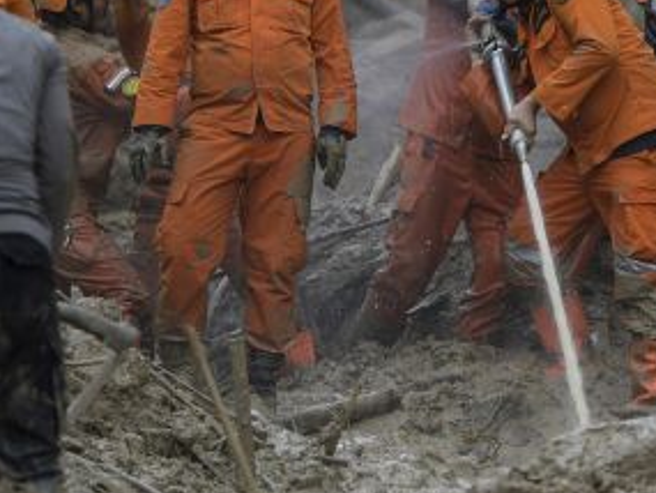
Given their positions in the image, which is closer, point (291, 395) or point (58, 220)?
point (58, 220)

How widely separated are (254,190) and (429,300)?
2574 millimetres

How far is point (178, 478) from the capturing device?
47.0ft

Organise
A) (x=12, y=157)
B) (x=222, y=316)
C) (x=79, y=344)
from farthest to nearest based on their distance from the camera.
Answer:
1. (x=222, y=316)
2. (x=79, y=344)
3. (x=12, y=157)

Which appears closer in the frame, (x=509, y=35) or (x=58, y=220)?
(x=58, y=220)

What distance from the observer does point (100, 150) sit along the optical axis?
18906mm

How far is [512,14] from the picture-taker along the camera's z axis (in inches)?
687

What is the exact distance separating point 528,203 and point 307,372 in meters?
2.30

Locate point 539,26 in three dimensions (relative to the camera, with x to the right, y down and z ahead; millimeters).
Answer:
(906, -941, 16920)

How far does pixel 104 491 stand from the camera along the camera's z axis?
43.3 feet

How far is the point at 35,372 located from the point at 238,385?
108 inches

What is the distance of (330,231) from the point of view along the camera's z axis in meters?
21.0

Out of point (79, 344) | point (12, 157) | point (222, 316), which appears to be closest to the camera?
point (12, 157)

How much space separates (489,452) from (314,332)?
10.1 feet

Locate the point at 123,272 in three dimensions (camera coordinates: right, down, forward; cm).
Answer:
(-94, 12, 1821)

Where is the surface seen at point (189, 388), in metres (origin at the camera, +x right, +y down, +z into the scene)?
(-0.55, 0.56, 15.79)

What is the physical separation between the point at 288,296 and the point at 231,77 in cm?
98

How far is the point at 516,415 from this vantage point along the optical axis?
1760cm

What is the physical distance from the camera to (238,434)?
1422cm

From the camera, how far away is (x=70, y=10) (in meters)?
18.7

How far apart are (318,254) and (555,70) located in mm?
4236

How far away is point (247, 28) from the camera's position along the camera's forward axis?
17.2 m

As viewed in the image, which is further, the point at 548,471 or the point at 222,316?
the point at 222,316
